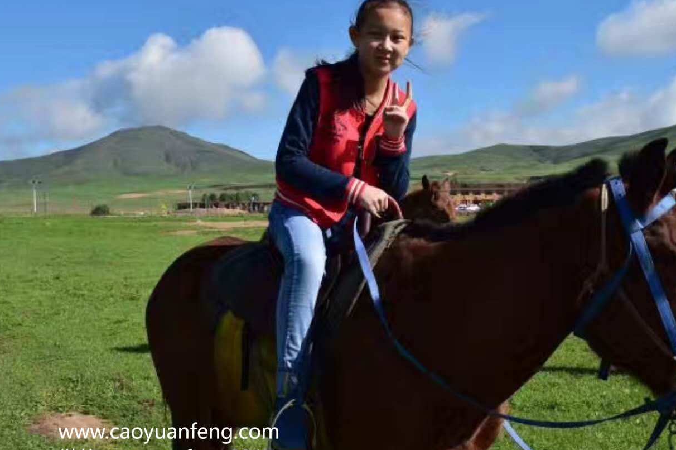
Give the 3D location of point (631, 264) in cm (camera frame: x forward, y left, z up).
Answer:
(264, -106, -14)

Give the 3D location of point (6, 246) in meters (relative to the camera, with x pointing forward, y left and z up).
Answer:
(39.97, 17.27, -1.13)

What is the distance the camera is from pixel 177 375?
4.59 metres

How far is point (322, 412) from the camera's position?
11.0 feet

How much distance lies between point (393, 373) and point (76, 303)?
57.4 ft

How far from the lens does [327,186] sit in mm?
3341

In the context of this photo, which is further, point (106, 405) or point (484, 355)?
point (106, 405)

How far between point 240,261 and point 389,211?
3.01ft

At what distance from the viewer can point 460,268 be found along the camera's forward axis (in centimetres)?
312

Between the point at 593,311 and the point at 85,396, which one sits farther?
the point at 85,396

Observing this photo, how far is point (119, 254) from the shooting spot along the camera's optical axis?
3495cm

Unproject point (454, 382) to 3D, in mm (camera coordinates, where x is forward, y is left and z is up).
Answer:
(3052, -480, -648)

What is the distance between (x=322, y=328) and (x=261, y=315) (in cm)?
46

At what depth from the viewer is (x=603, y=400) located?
29.4 ft

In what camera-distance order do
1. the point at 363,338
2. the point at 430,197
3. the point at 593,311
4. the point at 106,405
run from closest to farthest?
1. the point at 593,311
2. the point at 363,338
3. the point at 430,197
4. the point at 106,405

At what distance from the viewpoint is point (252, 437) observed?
7.66 meters

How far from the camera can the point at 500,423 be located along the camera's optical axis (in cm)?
345

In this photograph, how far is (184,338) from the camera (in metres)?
4.51

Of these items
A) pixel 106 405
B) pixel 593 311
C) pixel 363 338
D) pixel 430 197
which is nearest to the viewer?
pixel 593 311

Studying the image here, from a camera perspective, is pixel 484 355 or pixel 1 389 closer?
pixel 484 355

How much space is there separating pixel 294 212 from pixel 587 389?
23.5 ft

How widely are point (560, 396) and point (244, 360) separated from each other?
639cm

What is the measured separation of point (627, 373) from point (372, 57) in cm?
179
